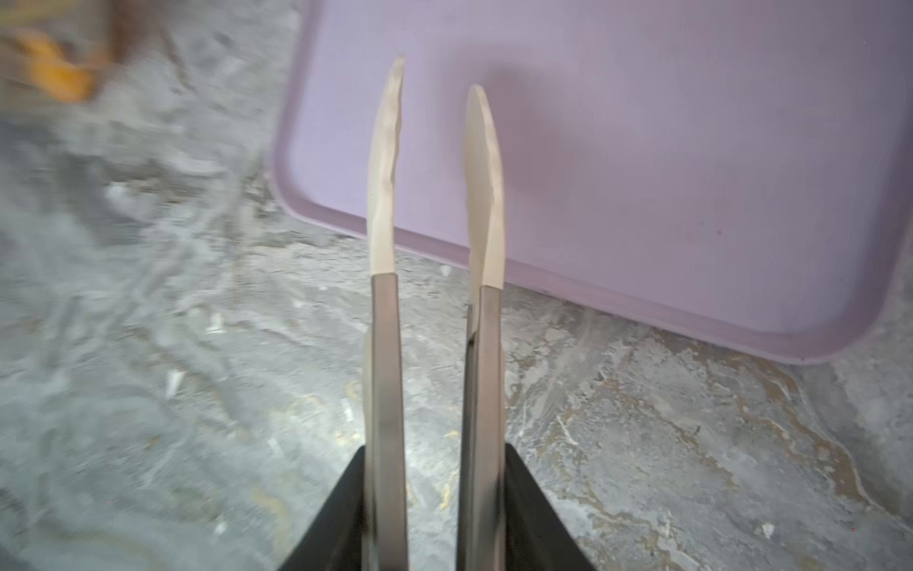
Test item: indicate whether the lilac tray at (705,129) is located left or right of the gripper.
Right
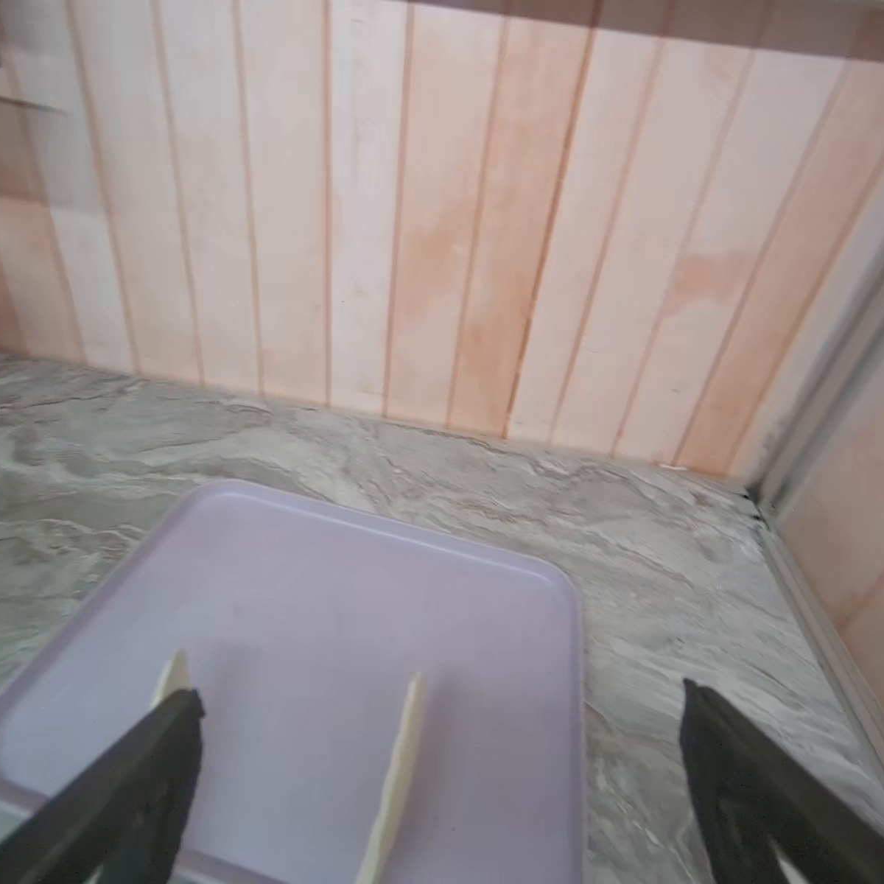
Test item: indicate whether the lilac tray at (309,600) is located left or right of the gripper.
Left
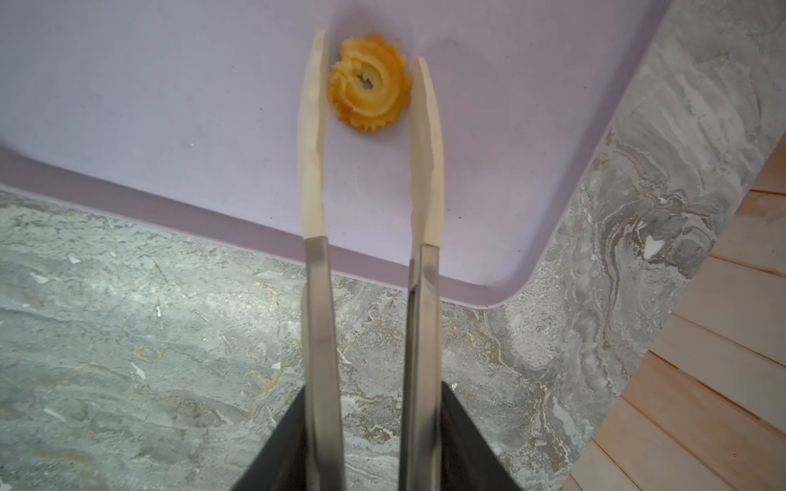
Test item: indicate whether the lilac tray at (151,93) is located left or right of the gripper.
Left
